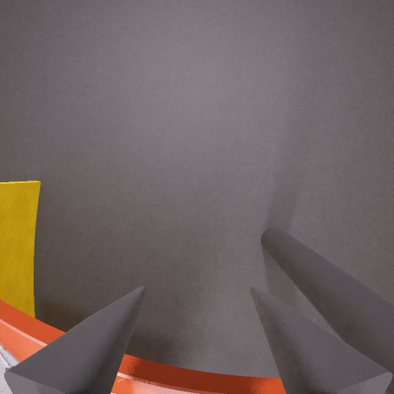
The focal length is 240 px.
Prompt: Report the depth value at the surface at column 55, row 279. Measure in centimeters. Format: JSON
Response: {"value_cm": 81.8}

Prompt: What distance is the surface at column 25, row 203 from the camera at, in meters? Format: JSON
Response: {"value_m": 0.717}

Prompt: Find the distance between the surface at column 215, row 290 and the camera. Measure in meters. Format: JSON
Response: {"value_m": 0.809}

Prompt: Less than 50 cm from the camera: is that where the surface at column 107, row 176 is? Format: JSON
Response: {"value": false}

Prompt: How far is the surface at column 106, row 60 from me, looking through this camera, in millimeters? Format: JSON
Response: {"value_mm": 749}

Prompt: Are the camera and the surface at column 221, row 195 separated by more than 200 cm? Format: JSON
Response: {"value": false}

